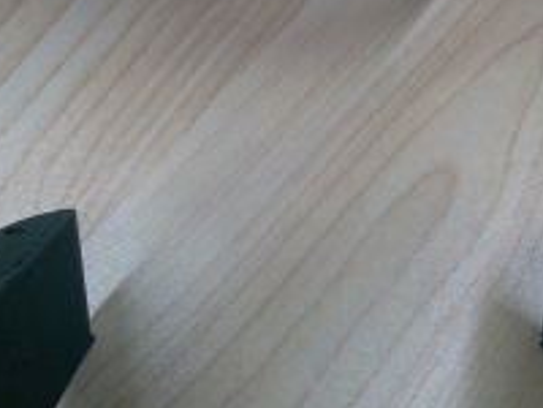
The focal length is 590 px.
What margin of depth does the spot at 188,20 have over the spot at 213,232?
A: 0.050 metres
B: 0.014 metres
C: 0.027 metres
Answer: C: 0.027 metres
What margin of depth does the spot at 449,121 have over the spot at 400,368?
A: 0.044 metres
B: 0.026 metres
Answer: B: 0.026 metres
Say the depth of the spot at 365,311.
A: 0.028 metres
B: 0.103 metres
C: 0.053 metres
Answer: B: 0.103 metres
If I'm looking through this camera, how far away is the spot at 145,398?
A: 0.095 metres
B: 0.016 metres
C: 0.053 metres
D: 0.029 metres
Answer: A: 0.095 metres
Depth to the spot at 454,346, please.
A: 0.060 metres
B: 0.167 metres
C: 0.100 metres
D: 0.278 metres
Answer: C: 0.100 metres
